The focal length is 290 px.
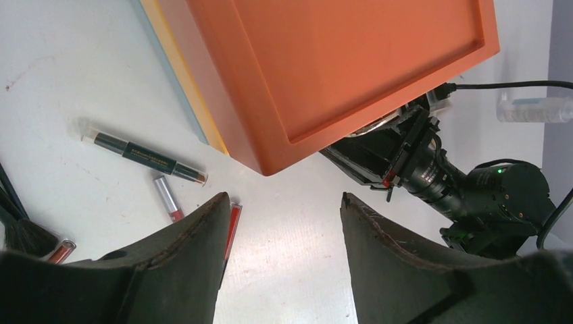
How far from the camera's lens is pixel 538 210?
27.2 centimetres

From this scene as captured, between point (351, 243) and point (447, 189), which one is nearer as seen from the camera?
point (351, 243)

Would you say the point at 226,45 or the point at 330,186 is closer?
the point at 226,45

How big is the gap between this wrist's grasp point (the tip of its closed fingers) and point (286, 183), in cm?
22.2

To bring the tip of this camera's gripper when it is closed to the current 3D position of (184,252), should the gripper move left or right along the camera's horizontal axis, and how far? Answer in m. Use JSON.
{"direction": "left", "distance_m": 0.028}

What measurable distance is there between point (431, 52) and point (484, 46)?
0.136ft

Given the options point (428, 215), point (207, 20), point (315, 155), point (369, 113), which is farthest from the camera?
point (428, 215)

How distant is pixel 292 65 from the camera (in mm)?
120

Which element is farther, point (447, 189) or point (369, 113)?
point (447, 189)

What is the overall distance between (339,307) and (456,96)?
0.386 metres

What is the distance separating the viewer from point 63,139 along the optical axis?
0.882 feet

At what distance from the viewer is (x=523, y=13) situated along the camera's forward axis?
51.6 cm

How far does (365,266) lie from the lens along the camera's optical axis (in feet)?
0.328

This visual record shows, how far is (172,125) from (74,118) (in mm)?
86

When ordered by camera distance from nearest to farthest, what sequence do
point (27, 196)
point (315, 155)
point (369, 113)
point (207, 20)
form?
point (207, 20) → point (369, 113) → point (27, 196) → point (315, 155)

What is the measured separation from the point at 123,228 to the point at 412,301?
12.28 inches

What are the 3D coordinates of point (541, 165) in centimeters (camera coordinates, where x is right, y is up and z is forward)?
(54.0, -0.4, 61.2)

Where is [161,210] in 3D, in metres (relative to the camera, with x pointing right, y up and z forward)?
(-0.137, -0.051, 0.314)

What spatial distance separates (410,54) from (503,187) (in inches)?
8.13

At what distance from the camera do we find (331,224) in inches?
16.11

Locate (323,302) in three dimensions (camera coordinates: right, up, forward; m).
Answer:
(0.052, -0.203, 0.422)

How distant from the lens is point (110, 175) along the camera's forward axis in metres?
0.289

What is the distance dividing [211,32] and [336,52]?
54 millimetres

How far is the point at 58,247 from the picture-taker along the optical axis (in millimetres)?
275

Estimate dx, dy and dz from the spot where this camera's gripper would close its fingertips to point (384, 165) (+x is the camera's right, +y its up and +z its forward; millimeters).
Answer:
(106, 16, 166)

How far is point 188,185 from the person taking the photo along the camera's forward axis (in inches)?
12.67

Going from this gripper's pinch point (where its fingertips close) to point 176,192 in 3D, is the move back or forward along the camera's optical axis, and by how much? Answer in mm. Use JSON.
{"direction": "forward", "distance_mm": 168}
